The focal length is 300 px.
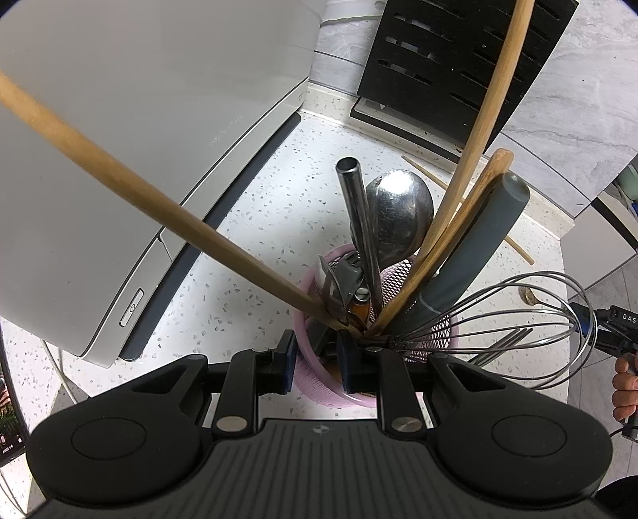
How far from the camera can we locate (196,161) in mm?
186

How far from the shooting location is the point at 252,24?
0.487 feet

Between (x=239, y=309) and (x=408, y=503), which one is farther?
(x=239, y=309)

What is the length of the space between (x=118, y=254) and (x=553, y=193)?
0.501 m

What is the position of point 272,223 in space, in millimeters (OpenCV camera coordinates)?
(-46, -40, 276)

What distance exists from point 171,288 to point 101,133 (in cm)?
15.6

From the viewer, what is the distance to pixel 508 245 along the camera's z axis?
0.330m

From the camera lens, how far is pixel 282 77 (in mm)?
249

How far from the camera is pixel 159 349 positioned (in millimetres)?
203

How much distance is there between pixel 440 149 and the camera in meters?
0.310

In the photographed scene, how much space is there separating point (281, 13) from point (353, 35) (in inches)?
5.61

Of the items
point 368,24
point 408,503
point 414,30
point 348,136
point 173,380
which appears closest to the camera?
point 408,503

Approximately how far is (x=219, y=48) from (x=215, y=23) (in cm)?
2.0

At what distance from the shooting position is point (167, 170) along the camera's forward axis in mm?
157

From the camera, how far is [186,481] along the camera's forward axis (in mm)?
41

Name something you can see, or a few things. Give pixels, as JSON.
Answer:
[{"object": "pink mesh holder", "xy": [307, 359]}]

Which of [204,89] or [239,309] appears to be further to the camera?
[239,309]

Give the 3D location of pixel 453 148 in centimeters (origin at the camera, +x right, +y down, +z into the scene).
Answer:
(15.8, -14.0, 31.4)
